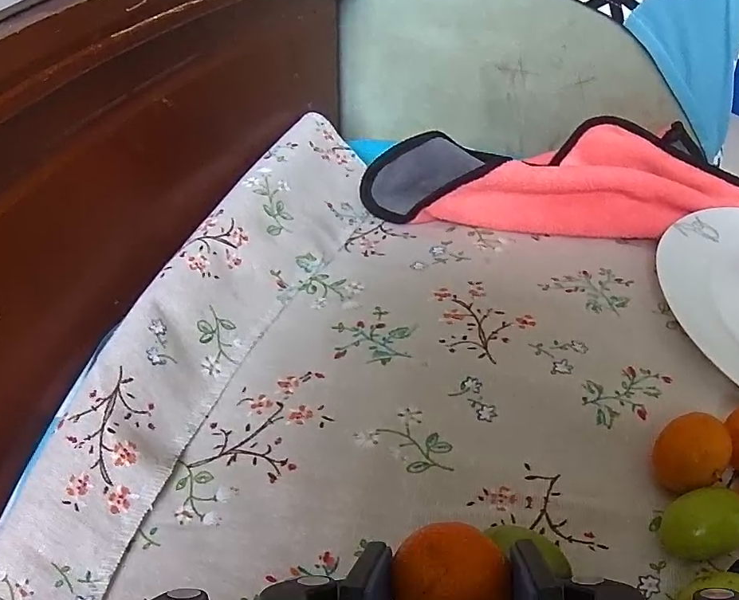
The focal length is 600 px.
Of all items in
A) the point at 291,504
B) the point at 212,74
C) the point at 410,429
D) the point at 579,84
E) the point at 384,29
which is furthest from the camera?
the point at 384,29

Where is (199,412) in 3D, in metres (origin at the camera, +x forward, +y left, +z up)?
(0.254, 0.076, -0.047)

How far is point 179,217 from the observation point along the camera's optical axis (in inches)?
11.81

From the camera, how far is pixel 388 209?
384 mm

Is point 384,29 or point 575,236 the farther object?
point 384,29

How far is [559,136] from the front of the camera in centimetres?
44.9

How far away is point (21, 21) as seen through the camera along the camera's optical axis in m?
0.172

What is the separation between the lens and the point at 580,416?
0.240 m

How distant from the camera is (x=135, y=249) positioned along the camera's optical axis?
0.890ft

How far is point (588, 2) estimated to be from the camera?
0.376 meters

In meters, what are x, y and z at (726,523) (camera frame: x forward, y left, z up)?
(0.172, -0.126, -0.076)

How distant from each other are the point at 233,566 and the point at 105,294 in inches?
5.33

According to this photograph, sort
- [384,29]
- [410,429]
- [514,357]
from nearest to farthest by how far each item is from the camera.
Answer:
1. [410,429]
2. [514,357]
3. [384,29]

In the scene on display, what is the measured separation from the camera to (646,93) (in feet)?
1.308

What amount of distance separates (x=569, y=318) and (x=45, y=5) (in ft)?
0.944

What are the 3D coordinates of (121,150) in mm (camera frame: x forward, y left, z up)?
(249, 113, 71)

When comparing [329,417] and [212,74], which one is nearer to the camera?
[329,417]

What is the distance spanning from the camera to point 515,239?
357mm

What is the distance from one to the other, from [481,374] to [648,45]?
0.957ft

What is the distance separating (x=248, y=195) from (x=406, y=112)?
20.9 cm

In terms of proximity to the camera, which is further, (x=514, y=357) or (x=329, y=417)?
(x=514, y=357)

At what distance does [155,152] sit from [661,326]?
273 mm

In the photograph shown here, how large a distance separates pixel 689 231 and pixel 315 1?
0.298 meters
